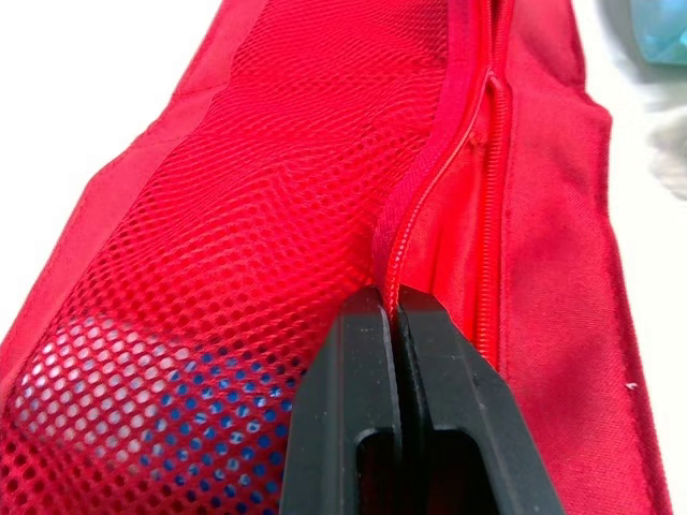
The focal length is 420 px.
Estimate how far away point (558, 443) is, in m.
0.09
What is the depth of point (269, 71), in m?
0.16
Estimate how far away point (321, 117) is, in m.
0.14
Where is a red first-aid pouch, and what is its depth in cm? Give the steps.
Position in the image: (341, 145)
Endpoints: (50, 257), (617, 257)
Size in the image = 617 - 50 = 567 px
Physical size ~ 17.6 cm
Depth = focal length * physical size / size in the image = 420 * 17.6 / 567 = 13.0 cm
